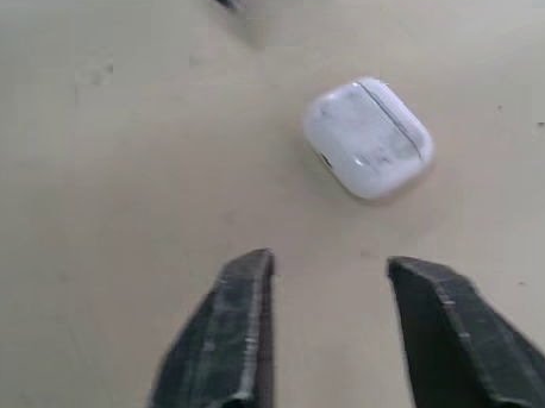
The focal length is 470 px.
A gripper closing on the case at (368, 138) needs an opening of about 4.5 centimeters.
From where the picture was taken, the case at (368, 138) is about 19.9 centimeters away.
